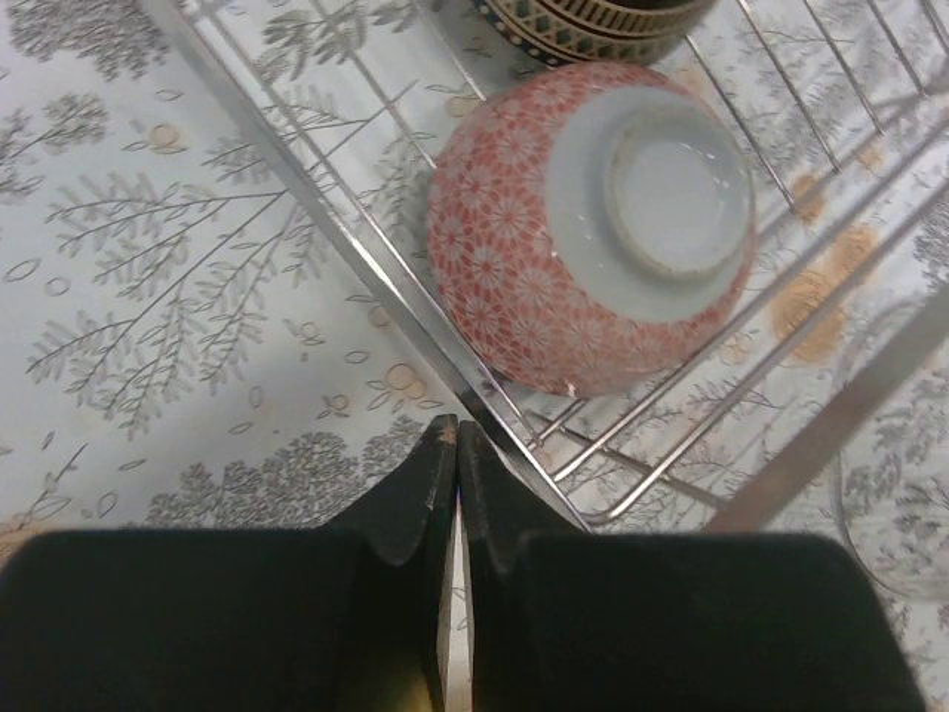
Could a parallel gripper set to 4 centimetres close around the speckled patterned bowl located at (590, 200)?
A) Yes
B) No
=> B) No
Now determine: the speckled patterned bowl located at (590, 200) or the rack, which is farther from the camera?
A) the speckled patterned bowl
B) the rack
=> B) the rack
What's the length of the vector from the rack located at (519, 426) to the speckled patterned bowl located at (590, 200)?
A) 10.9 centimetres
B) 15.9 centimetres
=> A) 10.9 centimetres
